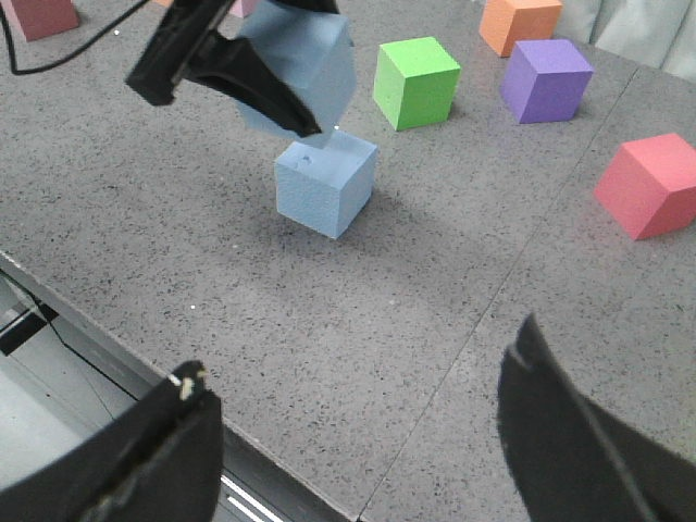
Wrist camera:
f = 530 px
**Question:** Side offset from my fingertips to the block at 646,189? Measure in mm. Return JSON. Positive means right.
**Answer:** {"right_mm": 243}

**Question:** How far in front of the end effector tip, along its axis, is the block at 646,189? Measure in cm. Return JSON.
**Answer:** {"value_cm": 33.8}

